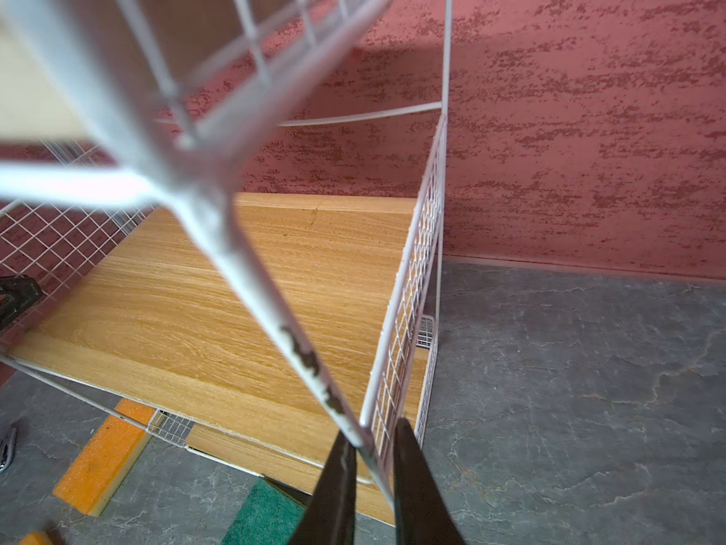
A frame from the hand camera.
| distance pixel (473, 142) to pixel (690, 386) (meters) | 0.378 |
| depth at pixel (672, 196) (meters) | 0.377 |
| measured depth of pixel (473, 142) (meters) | 0.395 |
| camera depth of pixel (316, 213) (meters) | 0.264 |
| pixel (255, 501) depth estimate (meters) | 0.350 |
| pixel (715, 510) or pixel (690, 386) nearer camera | pixel (715, 510) |
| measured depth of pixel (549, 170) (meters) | 0.393 |
